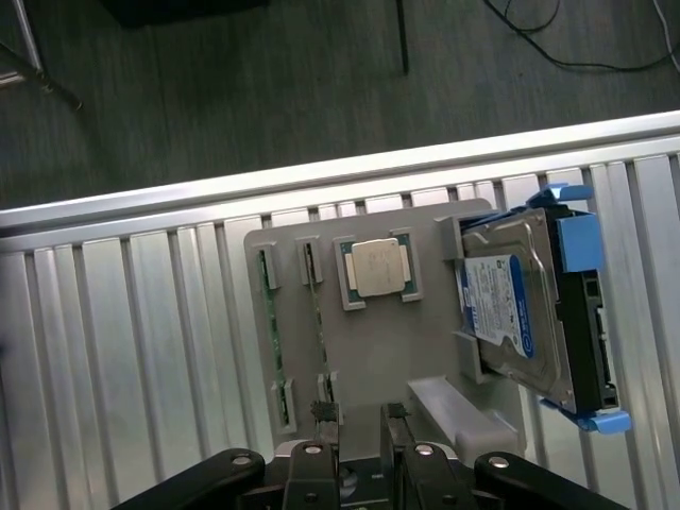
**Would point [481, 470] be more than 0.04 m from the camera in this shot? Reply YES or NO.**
YES.

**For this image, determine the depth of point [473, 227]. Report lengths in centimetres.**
29.5 cm from the camera.

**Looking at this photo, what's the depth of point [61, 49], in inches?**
It's about 47.0 in away.

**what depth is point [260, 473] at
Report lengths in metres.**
The camera is 0.098 m from point [260, 473].

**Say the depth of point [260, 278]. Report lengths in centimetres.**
I'd estimate 32.0 cm.

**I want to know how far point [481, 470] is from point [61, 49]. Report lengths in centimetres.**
About 152.9 cm.

